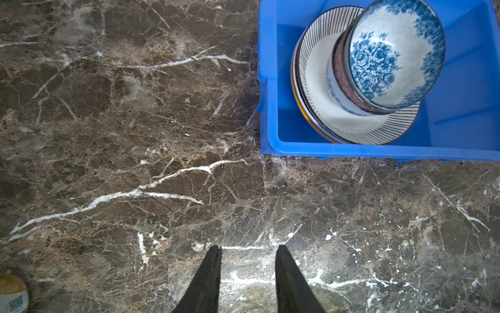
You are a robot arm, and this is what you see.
[request] Bucketing x into two bins where bin 0 is the right half, which does the blue floral bowl at (393, 53) fall in, column 0 or column 1?
[reply] column 0
[request] Suppose the image is cut in two down the middle and only the right piece is saved. Is the part of the blue bin at (454, 131) in the saved piece?
[reply] yes
[request] Sorting detections by x descending, would the blue floral bowl at (393, 53) come before or after an object sitting exactly at the image centre?
[reply] before
